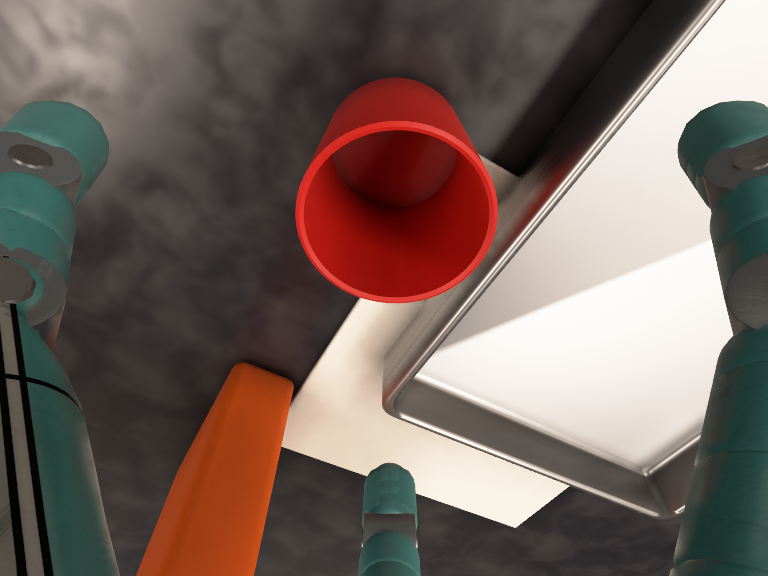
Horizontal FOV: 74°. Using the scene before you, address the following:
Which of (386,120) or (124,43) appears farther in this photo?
(124,43)

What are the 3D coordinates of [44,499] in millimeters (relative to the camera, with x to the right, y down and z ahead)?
(-35, 22, 52)

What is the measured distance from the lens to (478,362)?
0.380 m

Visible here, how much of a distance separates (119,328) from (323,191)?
215 mm

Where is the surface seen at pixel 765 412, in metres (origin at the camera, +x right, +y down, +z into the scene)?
(0.042, 0.014, 0.056)

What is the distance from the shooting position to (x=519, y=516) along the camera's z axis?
50.0 centimetres

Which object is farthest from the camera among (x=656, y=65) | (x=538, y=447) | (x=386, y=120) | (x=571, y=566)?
(x=571, y=566)

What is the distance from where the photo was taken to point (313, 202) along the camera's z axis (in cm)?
23.7

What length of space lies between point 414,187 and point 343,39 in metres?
0.089

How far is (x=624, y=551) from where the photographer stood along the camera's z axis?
0.544m

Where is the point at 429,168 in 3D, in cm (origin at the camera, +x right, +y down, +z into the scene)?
(2.7, -7.0, 29.6)

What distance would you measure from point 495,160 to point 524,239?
0.057 meters

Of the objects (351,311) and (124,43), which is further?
(351,311)

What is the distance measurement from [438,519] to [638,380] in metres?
0.248

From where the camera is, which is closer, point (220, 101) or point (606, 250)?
point (220, 101)

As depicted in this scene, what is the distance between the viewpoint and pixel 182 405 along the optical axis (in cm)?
42.1

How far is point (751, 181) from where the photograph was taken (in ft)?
0.277

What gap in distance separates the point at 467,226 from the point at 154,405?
0.316 m

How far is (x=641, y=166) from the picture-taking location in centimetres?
29.2

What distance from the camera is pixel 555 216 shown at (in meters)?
0.311

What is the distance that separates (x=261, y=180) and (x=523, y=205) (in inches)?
6.10

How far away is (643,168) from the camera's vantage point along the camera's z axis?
0.293 m

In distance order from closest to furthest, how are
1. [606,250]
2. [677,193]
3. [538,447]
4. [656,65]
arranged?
[656,65] → [677,193] → [606,250] → [538,447]
